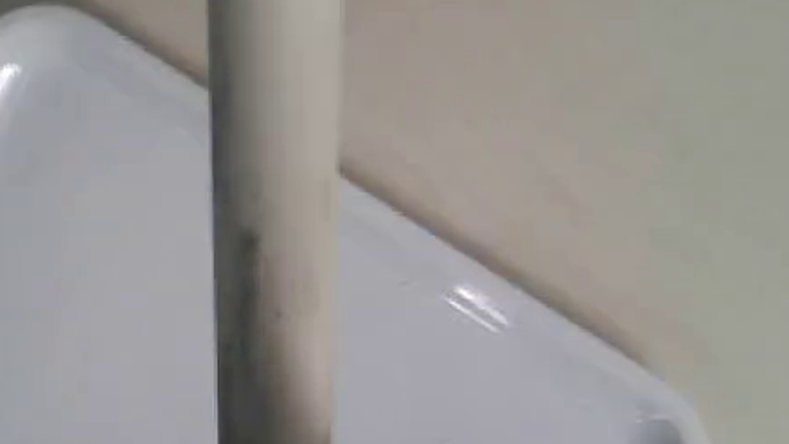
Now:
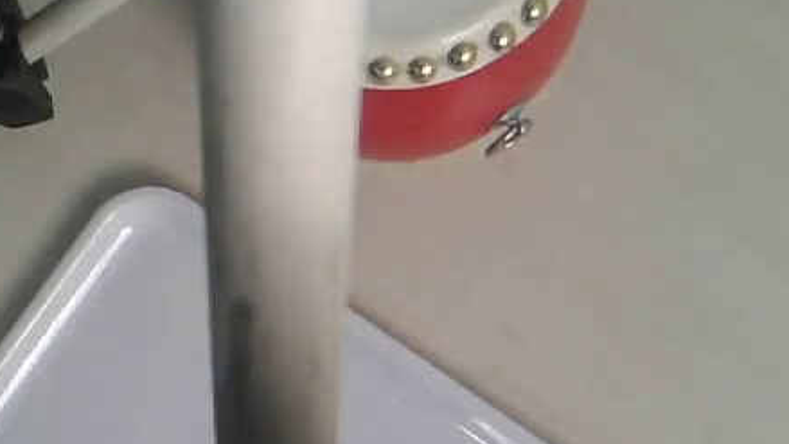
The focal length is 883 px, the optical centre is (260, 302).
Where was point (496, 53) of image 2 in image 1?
out of view
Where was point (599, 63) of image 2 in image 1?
out of view
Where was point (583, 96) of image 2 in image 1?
out of view
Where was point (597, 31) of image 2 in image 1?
out of view
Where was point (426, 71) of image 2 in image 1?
out of view
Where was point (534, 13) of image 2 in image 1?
out of view
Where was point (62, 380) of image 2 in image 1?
out of view
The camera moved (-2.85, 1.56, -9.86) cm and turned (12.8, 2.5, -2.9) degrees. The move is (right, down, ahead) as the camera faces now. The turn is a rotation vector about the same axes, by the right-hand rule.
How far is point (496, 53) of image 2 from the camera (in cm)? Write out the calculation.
Match in image 1: out of view, so can't triangulate
Depth by eye: about 28.8 cm
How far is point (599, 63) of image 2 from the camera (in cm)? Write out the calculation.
Match in image 1: out of view, so can't triangulate
Depth by eye: about 37.9 cm
